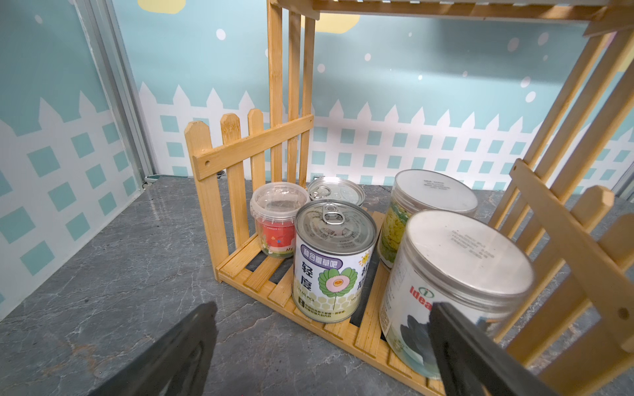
I need the width of the flower-label tin can at x=331, y=261. Use cm. Don't use digits.
Six centimetres.
For this image, determine the depth of the shelf at x=240, y=151. Use cm. Don't use digits.
Twenty-three centimetres.
distance from the flower-label tin can at x=331, y=261 to the shelf at x=240, y=151 (cm)? Don't use digits.
Fourteen centimetres.
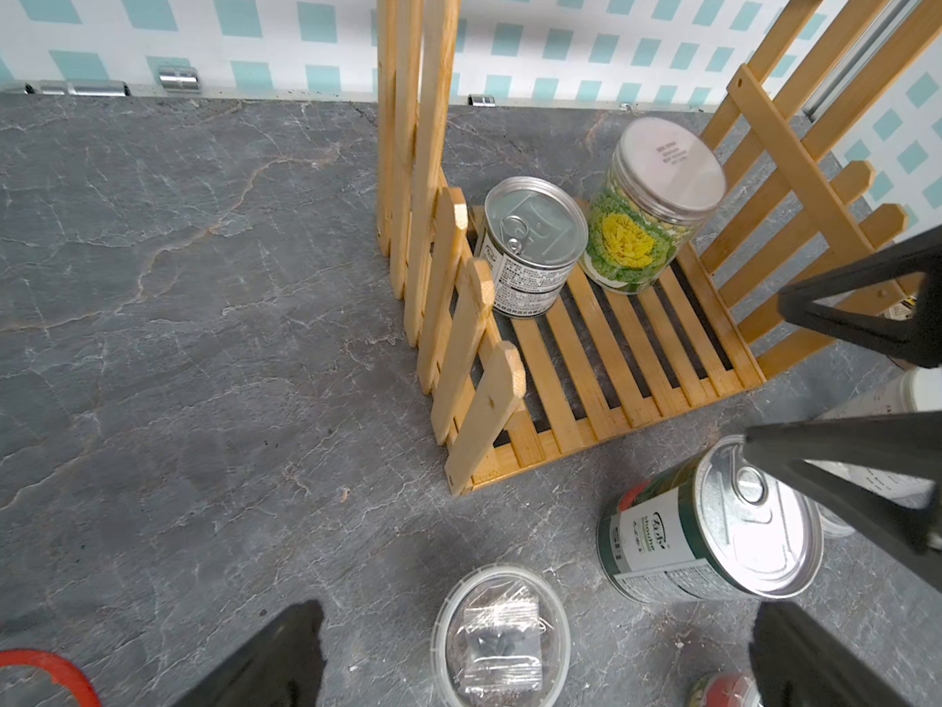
I need the width of the tin can at x=526, y=252. Use cm. Don't use digits.
Seven centimetres.
For this image, determine the depth of the tin can at x=526, y=252. Use cm. Don't use digits.
Thirty centimetres.
distance from the tin can at x=526, y=252 to the white-lidded jar at x=656, y=205 (cm)? Don't use digits.
Nine centimetres.
